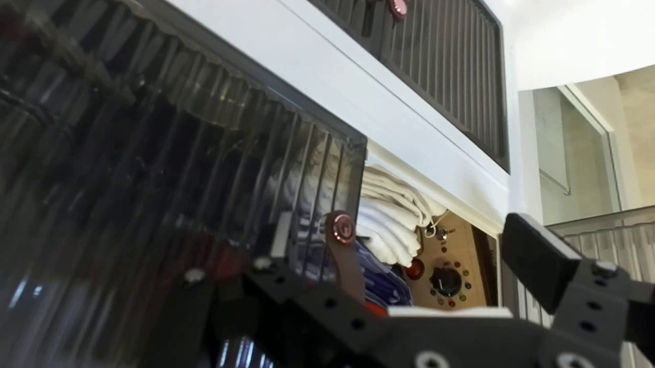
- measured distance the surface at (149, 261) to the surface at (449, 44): 14 inches
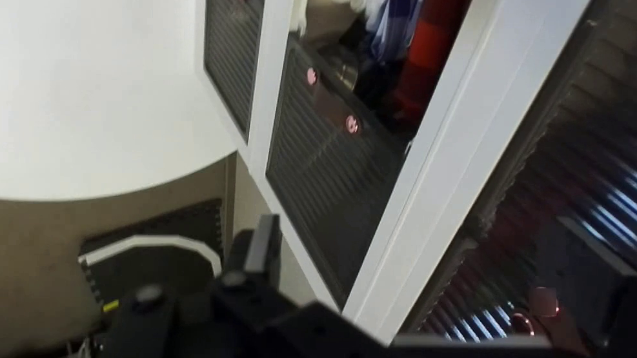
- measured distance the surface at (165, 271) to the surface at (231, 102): 64 inches
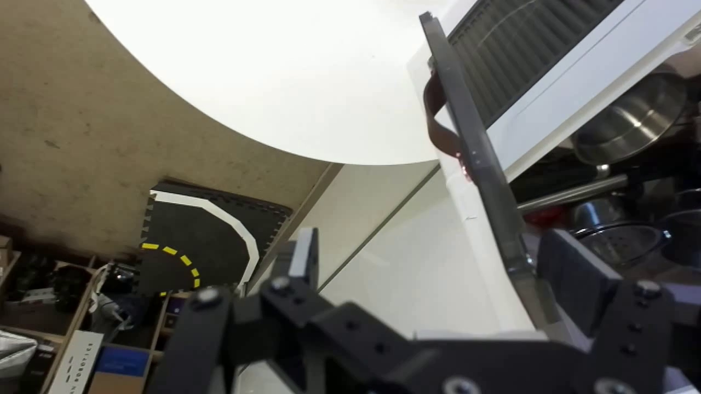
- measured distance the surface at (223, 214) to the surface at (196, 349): 69 inches
